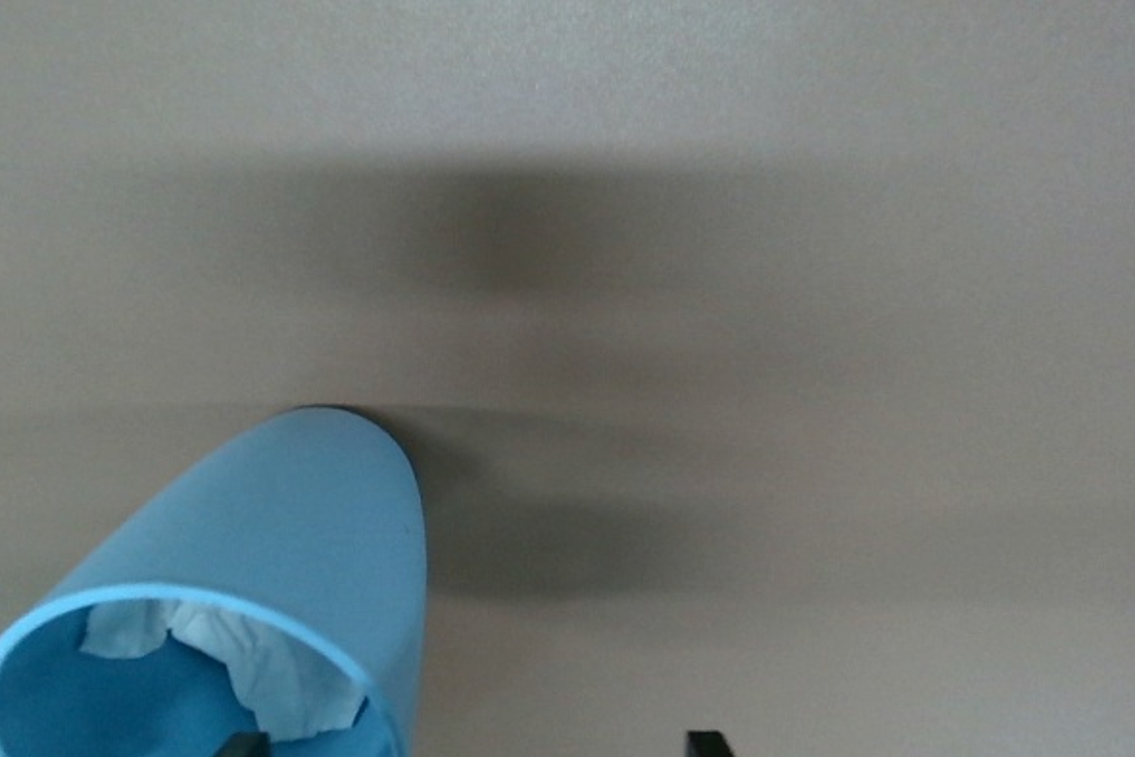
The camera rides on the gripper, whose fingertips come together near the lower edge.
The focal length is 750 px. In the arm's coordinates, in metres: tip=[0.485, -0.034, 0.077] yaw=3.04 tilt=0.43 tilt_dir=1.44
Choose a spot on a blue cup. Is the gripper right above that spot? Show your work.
Blue cup: pixel (292, 529)
Where the gripper would land: (495, 536)
Offset right in the image ≈ -0.035 m
Offset up in the image ≈ 0.054 m
Image right, in the arm's axes = (cos(yaw), sin(yaw)) = (cos(3.04), sin(3.04)) = (-0.995, 0.101)
Image up, in the arm's axes = (-sin(yaw), cos(yaw)) = (-0.101, -0.995)
Move = offset right × image right + offset up × image up = -0.035 × (-0.995, 0.101) + 0.054 × (-0.101, -0.995) = (0.029, -0.057) m
Goal = tip + move = (0.485, -0.034) + (0.029, -0.057) = (0.514, -0.091) m
Distance to move = √(0.029² + (-0.057)²) = 0.064 m
Lined up (within 0.02 m)? 0.064 ≥ 0.02, so no
